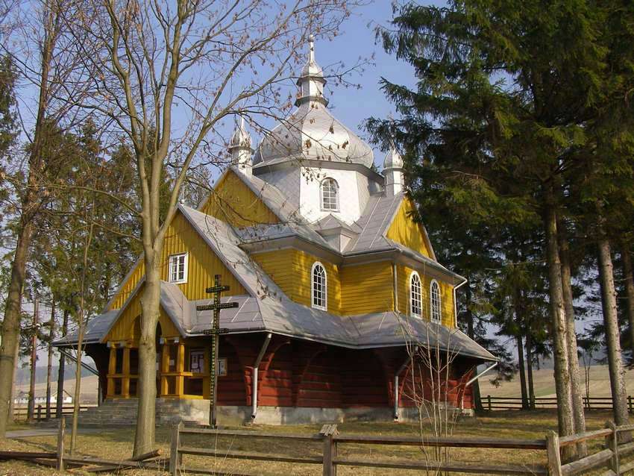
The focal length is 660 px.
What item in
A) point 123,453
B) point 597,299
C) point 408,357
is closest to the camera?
point 123,453

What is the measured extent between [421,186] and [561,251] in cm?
344

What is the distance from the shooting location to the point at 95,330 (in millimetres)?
20344

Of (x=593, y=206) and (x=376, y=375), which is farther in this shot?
(x=376, y=375)

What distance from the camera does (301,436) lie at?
27.8 feet

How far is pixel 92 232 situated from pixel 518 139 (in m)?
8.33

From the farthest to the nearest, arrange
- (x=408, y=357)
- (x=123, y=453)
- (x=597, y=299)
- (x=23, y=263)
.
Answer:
(x=597, y=299), (x=408, y=357), (x=23, y=263), (x=123, y=453)

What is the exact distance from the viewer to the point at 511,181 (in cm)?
1305

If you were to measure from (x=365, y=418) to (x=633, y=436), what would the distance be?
8.60m

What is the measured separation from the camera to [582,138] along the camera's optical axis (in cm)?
1109

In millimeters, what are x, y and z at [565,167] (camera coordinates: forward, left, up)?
(12812, -4859, 1377)

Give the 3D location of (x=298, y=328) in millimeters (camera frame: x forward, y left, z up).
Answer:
(17844, 497, -2465)

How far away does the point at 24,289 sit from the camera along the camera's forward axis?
82.9ft

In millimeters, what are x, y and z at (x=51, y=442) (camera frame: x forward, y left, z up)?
(13234, 5365, -4131)

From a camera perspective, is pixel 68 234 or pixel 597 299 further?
pixel 597 299

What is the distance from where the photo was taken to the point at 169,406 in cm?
1736

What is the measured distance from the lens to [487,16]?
1189 centimetres

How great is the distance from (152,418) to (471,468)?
5.05m

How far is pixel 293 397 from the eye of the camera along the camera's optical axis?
62.5 ft

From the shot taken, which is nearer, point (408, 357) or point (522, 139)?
point (522, 139)

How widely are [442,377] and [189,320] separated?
32.0 ft

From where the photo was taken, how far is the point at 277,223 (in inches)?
467

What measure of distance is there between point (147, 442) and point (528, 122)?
825cm
